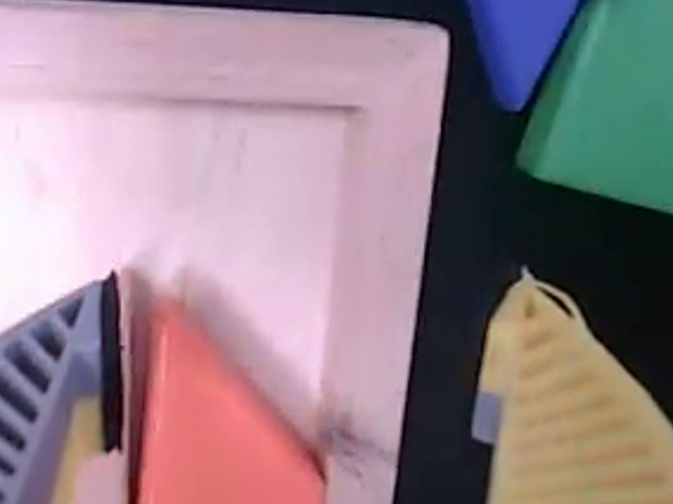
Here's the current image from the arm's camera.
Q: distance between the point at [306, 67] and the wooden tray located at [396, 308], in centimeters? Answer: 3 cm
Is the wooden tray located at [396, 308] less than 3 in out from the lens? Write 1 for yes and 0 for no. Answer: 0
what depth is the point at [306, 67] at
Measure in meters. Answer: 0.13 m
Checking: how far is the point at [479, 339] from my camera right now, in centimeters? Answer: 15 cm
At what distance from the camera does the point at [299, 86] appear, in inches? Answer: 5 in
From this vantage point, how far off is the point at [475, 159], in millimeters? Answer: 144 mm
